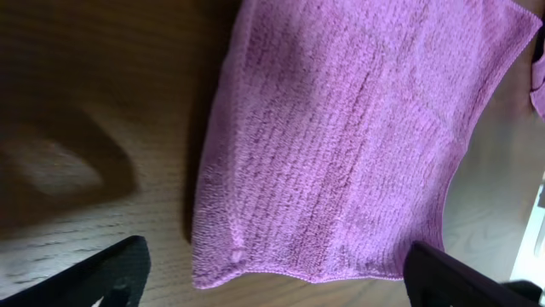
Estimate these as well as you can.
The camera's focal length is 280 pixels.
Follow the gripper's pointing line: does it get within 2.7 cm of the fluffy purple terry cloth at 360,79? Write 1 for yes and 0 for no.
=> 0
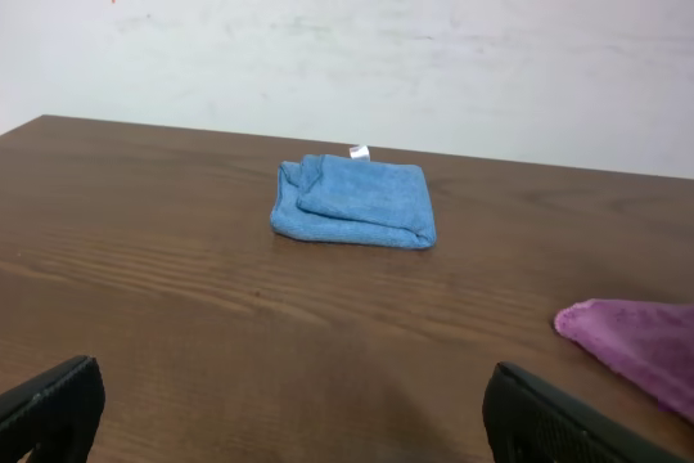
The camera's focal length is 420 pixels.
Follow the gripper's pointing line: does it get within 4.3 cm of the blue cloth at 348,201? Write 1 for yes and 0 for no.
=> 0
